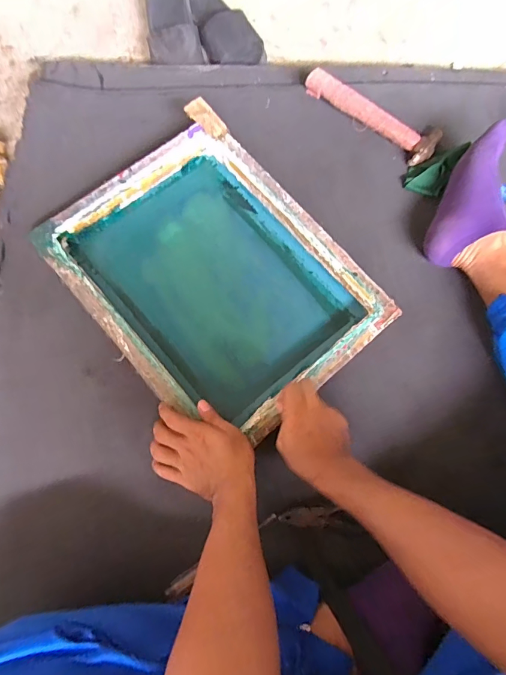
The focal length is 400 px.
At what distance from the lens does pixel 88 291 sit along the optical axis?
1.935 feet

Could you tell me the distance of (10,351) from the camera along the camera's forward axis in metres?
0.588

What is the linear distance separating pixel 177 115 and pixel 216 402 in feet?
1.758

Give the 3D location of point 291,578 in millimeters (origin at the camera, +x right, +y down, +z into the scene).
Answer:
(49, 310, 519)

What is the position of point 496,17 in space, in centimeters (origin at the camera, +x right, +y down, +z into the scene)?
(54.8, -71.9, 90.7)

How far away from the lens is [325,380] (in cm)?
58.7

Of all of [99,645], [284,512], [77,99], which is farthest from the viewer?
[77,99]

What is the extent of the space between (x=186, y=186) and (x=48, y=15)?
1.770ft

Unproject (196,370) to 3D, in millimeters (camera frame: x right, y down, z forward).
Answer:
(-84, 50, 607)

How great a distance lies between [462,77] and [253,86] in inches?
15.40

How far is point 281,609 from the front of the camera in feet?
1.612

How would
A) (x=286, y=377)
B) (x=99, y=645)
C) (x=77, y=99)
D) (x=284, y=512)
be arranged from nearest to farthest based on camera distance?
(x=99, y=645) → (x=284, y=512) → (x=286, y=377) → (x=77, y=99)

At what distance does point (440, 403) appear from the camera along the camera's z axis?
22.84 inches

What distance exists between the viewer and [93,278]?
627 mm

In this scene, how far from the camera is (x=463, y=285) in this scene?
63.9cm

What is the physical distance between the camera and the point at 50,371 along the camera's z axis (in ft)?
1.949

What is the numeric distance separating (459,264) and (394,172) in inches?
8.16

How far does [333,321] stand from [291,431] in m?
0.203

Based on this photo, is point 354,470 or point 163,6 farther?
point 163,6

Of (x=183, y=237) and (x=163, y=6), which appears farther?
(x=163, y=6)

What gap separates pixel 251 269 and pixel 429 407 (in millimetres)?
339

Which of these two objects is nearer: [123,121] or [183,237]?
[183,237]

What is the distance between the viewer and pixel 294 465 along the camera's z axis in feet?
1.656
